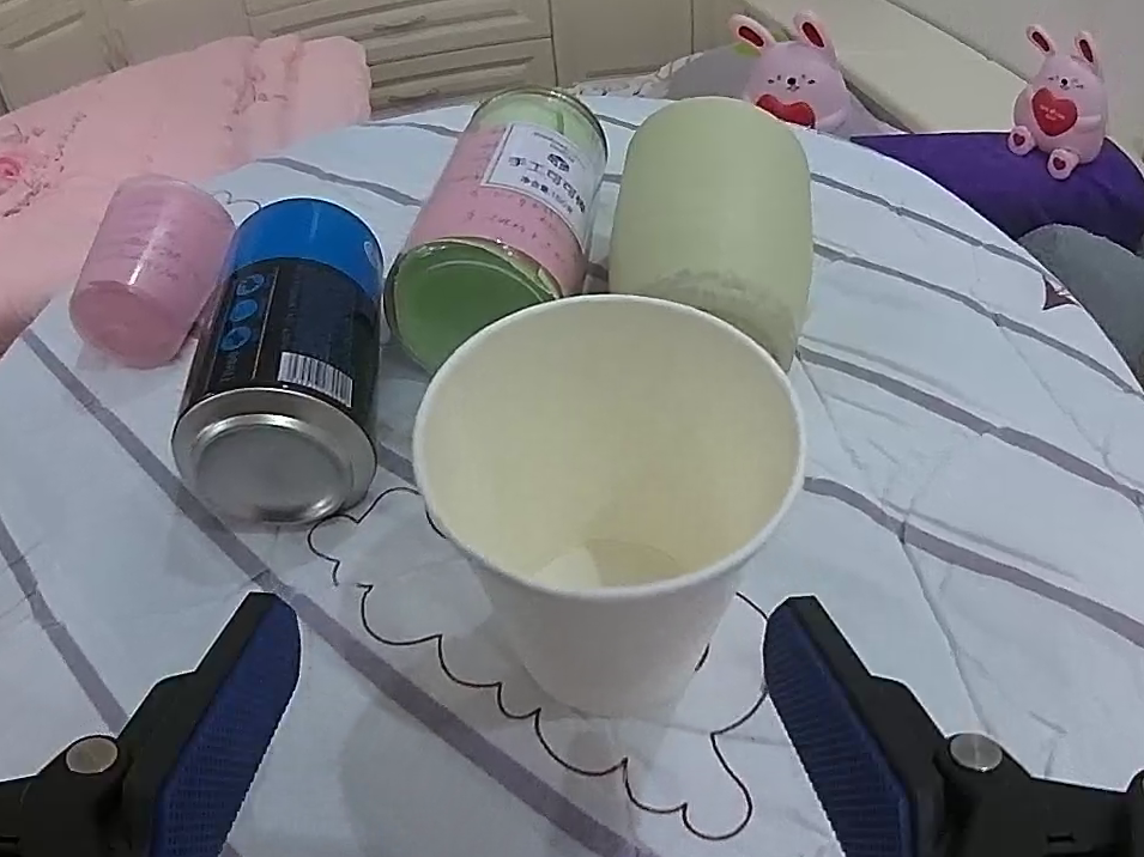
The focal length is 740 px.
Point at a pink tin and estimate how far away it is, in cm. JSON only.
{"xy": [507, 231], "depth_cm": 23.3}
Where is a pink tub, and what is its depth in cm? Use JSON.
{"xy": [147, 279], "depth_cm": 27.4}
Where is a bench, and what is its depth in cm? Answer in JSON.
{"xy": [1022, 554], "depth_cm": 19.1}
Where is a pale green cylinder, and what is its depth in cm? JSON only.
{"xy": [716, 225], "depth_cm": 22.6}
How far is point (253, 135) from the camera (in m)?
0.98
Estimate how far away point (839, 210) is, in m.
0.33
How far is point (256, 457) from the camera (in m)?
0.21
